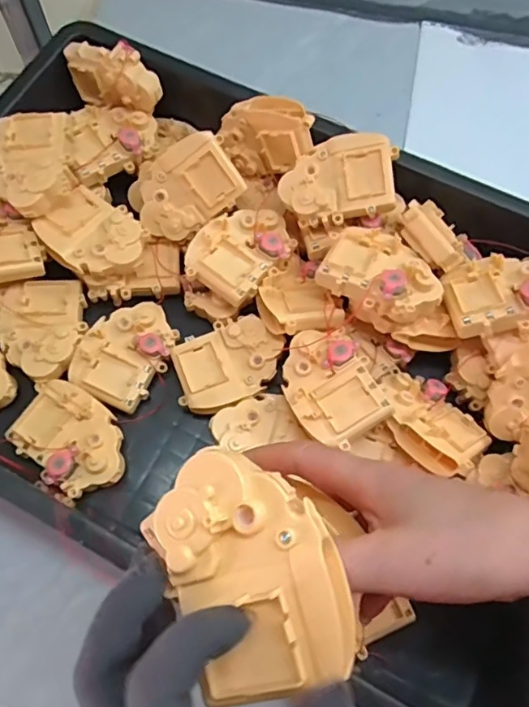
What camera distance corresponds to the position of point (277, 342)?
0.48 m

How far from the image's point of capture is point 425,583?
0.23m

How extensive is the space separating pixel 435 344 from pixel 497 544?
0.28m

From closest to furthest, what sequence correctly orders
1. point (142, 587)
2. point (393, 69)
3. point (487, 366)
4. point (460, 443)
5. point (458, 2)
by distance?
1. point (142, 587)
2. point (460, 443)
3. point (487, 366)
4. point (393, 69)
5. point (458, 2)

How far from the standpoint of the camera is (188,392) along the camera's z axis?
1.549ft

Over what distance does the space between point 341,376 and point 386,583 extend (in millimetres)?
227

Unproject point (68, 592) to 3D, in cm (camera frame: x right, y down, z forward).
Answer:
(-15.7, 19.1, 43.8)

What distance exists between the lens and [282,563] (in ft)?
0.71

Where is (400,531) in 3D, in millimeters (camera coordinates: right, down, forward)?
(59, 77, 237)

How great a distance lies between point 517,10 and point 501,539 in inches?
29.77

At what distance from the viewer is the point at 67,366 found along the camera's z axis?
0.47m

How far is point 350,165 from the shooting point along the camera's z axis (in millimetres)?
472

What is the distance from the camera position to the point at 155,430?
49.1 centimetres

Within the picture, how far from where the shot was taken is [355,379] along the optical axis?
0.44 meters

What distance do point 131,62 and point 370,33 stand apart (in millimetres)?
328

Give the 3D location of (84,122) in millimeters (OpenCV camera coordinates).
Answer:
(-172, -221, 525)

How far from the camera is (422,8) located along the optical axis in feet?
2.35

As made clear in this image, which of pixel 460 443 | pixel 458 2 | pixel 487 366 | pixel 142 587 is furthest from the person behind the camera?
pixel 458 2

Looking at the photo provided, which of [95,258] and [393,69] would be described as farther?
[393,69]

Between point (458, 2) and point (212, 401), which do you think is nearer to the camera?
point (212, 401)

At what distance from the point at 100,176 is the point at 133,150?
1.61 inches

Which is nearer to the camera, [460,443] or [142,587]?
[142,587]

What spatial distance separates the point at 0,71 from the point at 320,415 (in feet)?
1.87
